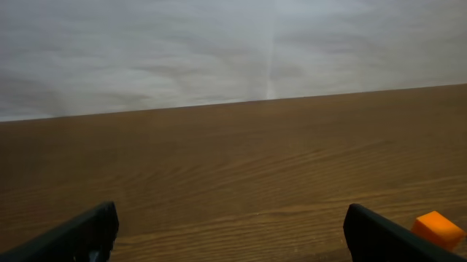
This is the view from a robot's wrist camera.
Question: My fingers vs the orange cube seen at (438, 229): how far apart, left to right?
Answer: Right: 18.9 centimeters

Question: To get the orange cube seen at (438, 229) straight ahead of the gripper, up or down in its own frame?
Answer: Down

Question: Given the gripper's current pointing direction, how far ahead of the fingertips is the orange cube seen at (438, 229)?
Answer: About 9.6 centimeters

